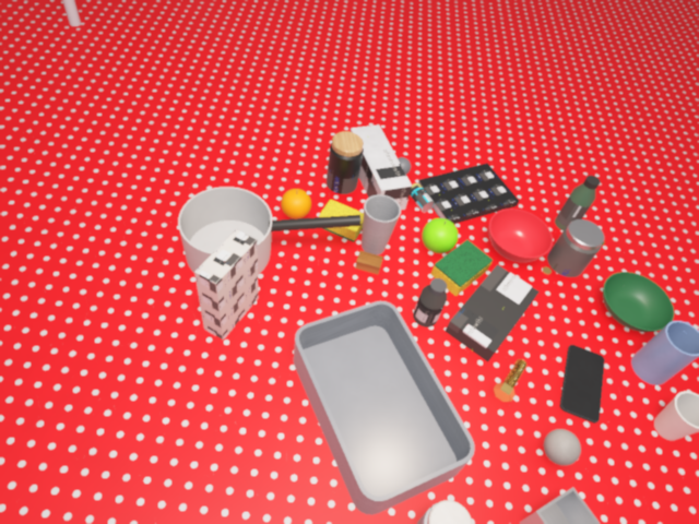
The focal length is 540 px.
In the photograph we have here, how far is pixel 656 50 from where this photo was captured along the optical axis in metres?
1.816

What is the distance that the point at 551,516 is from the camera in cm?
84.2

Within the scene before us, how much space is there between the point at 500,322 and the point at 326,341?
1.070 ft

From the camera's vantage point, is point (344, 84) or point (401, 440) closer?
point (401, 440)

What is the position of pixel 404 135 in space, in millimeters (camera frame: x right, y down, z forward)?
(139, -319, 1377)

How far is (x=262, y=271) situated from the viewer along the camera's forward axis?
1.066m

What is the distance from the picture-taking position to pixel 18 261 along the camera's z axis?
1.012 metres

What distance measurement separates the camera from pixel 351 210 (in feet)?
3.753

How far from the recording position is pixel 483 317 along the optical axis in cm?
101.5

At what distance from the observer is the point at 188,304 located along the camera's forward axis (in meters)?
1.000

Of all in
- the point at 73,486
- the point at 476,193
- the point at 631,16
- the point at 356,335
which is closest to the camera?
the point at 73,486

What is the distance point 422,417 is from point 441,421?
36 millimetres

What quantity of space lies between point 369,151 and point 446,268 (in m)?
0.325

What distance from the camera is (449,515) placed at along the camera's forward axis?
736 mm

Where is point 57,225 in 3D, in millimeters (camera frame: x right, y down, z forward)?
(-576, -72, 1074)

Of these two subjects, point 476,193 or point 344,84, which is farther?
point 344,84

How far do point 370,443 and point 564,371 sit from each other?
0.396 metres
